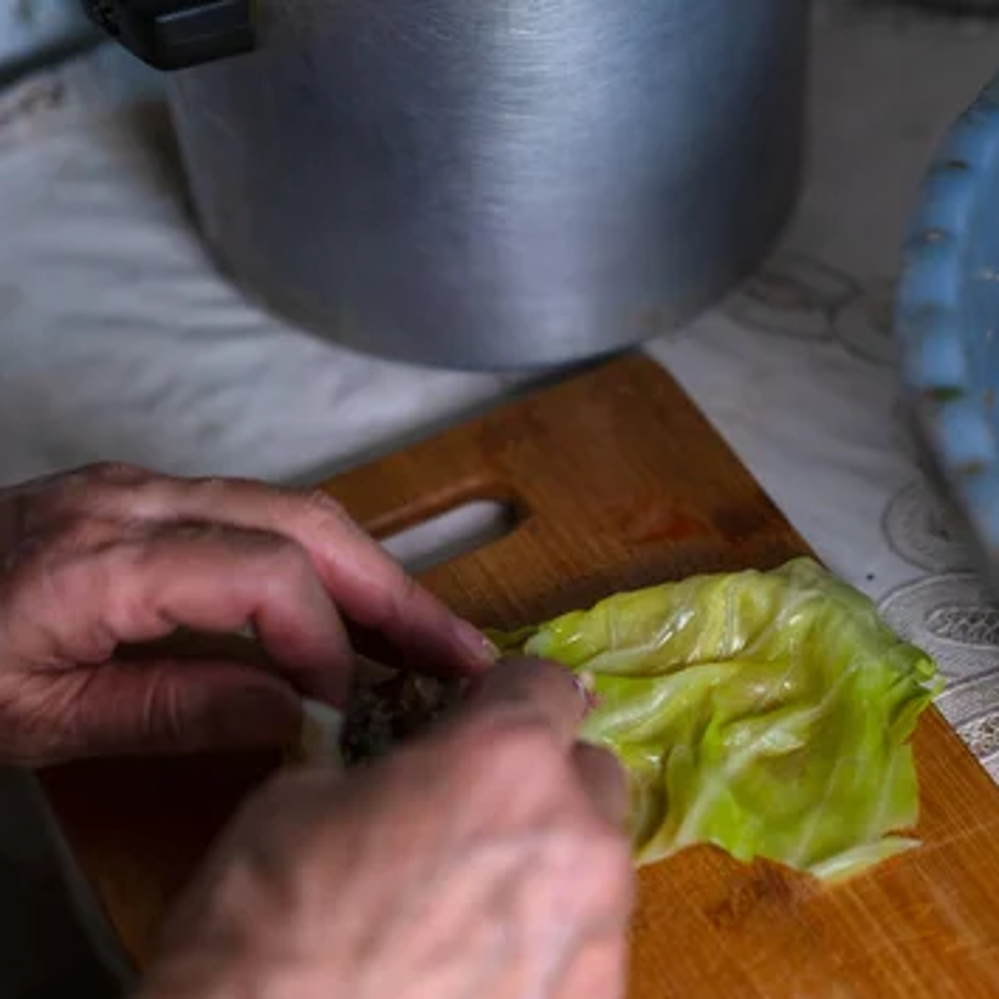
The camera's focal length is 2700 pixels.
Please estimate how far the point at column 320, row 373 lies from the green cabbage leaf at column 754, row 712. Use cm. 21.2cm
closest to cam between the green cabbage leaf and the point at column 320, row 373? the green cabbage leaf
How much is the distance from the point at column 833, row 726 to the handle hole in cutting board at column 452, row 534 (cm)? 15.0cm
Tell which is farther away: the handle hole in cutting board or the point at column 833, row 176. the point at column 833, row 176
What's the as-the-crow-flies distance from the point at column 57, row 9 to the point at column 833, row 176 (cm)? 26.7cm
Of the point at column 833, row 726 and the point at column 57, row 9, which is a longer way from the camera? the point at column 57, row 9
